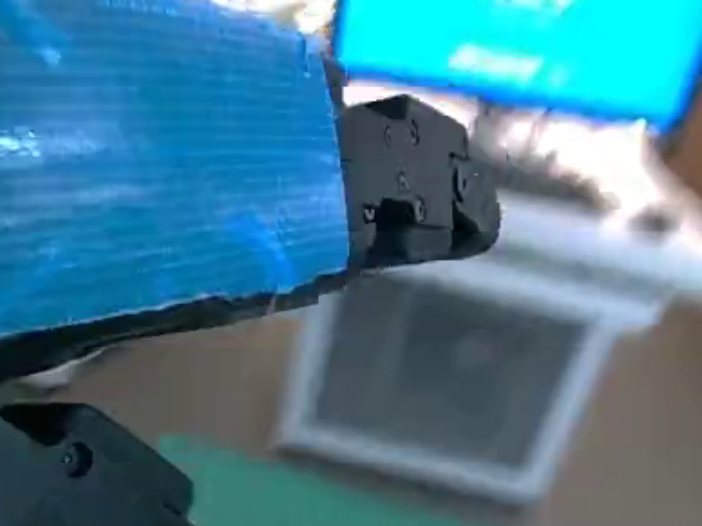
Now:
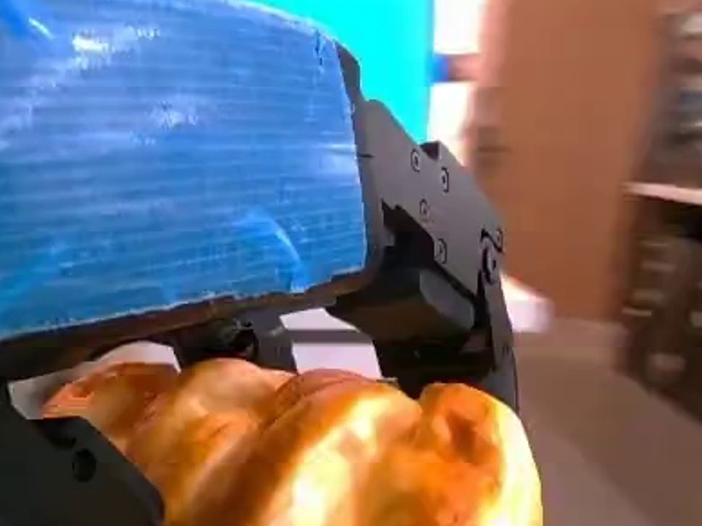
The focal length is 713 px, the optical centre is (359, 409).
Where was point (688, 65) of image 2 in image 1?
out of view
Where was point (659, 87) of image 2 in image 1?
out of view
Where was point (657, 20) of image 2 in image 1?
out of view
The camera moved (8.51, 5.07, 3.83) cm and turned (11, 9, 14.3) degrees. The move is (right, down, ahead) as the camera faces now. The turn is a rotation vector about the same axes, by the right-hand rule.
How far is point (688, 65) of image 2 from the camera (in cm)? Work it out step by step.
Match in image 1: out of view, so can't triangulate
Depth by eye ≈ 300.6 cm
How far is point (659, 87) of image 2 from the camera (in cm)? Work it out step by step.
Match in image 1: out of view, so can't triangulate
Depth by eye ≈ 312.5 cm
